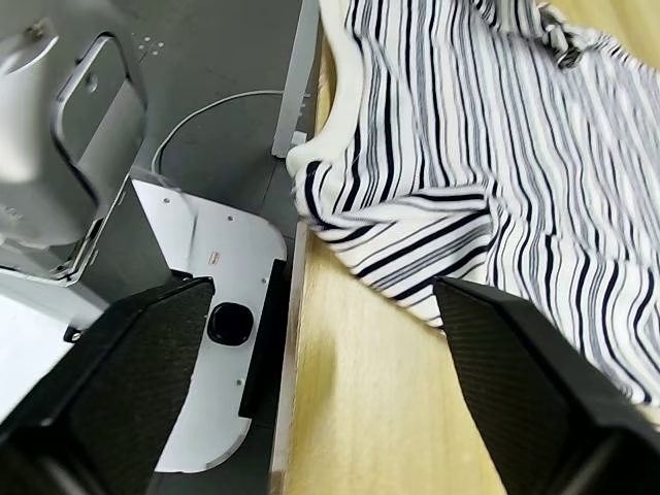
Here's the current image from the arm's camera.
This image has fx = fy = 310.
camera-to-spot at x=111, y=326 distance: 2.5 inches
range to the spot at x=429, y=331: 5.4 inches
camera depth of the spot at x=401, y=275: 5.1 inches
